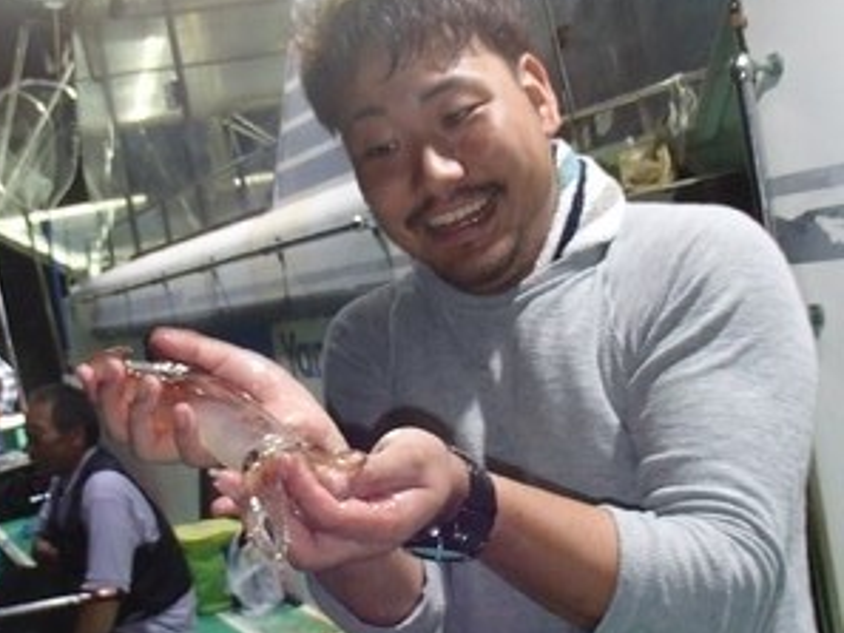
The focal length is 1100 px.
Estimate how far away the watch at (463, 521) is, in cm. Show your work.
Endpoints: (475, 462), (428, 560)
Real size ≈ 6.7 cm
Size in pixels = √((475 − 428)² + (560 − 462)²) = 109 px
Depth = focal length × real size / size in pixels = 1100 × 6.7 / 109 = 67.6 cm
